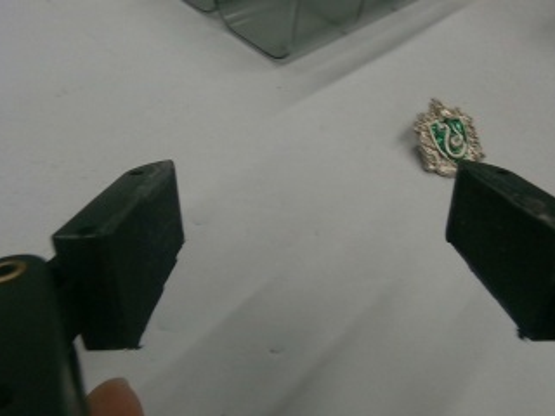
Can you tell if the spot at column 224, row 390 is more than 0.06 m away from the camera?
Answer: Yes.
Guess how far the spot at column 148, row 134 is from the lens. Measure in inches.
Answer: Close to 6.6 in.
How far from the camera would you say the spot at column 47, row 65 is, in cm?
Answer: Somewhere near 18.9 cm.
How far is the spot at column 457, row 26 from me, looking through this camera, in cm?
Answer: That's 25.9 cm.
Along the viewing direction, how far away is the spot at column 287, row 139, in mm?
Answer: 174 mm, roughly.
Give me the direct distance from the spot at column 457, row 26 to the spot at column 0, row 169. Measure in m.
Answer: Close to 0.283 m.
